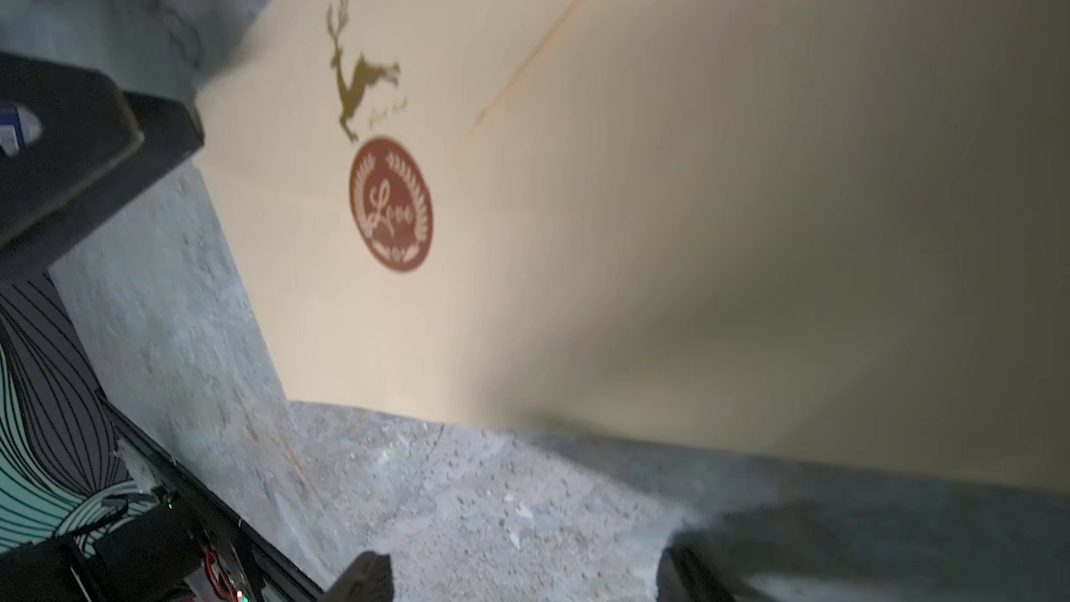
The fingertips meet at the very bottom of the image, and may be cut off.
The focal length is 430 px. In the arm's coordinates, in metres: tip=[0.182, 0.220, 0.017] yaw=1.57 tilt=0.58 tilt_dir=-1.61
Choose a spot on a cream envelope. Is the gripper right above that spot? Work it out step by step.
Cream envelope: pixel (770, 205)
Where the gripper would land: (560, 513)
Gap right in the picture ≈ 0.030 m
Gap up in the picture ≈ 0.075 m
Picture right, in the arm's axes = (cos(yaw), sin(yaw)) = (cos(1.57), sin(1.57)) = (0.001, 1.000)
Picture up, in the arm's axes = (-sin(yaw), cos(yaw)) = (-1.000, 0.001)
Move = gap right × picture right + gap up × picture up = 0.030 × (0.001, 1.000) + 0.075 × (-1.000, 0.001) = (-0.075, 0.030) m
Target = tip + move = (0.182, 0.220) + (-0.075, 0.030) = (0.107, 0.250) m
Distance to move = √((-0.075)² + 0.030²) = 0.081 m
Lined up (within 0.02 m)? 0.081 ≥ 0.02, so no
